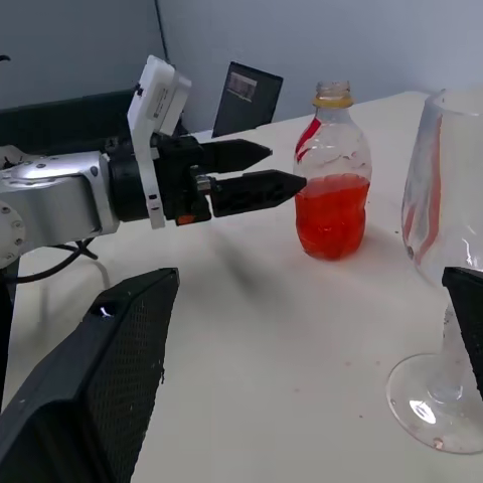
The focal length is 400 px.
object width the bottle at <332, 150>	0.065 meters
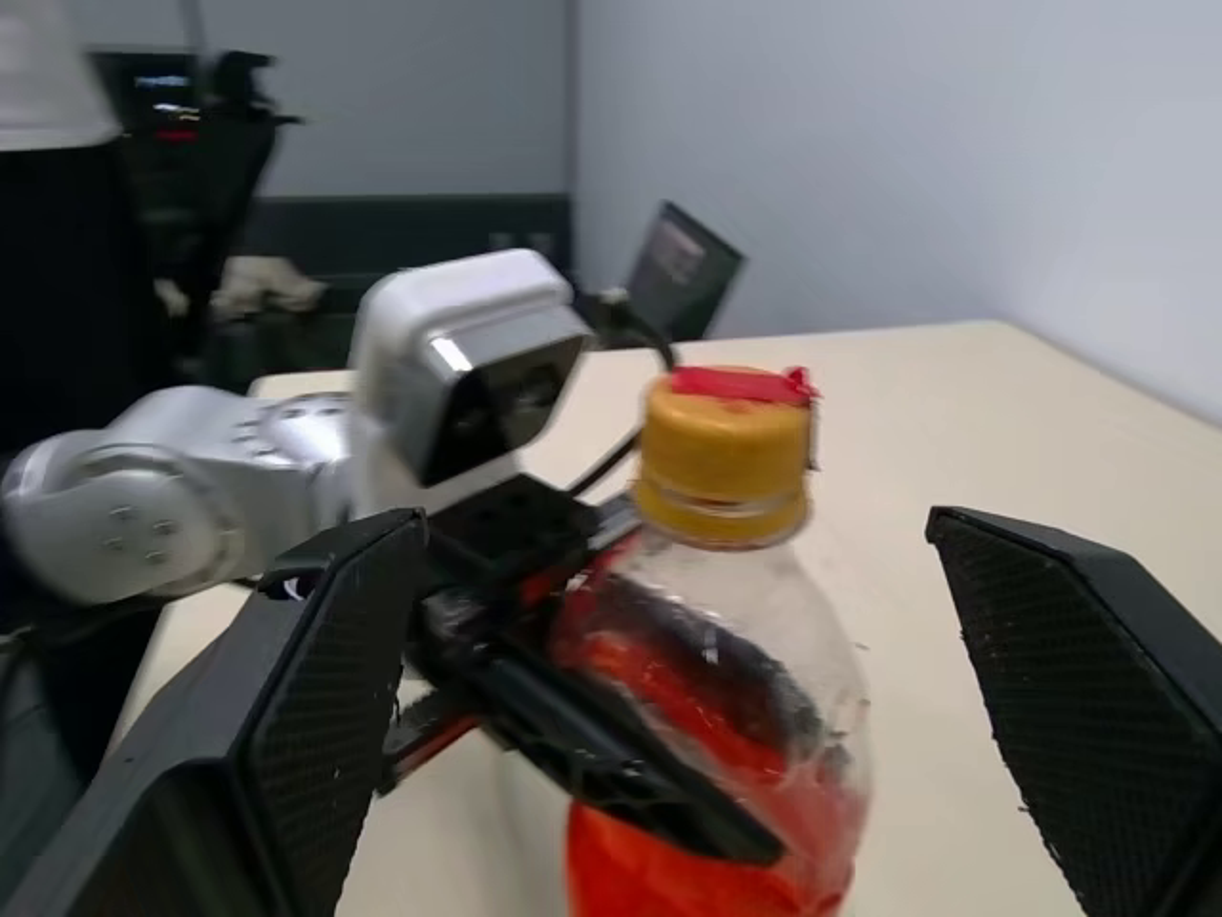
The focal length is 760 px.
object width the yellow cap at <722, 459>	0.028 meters
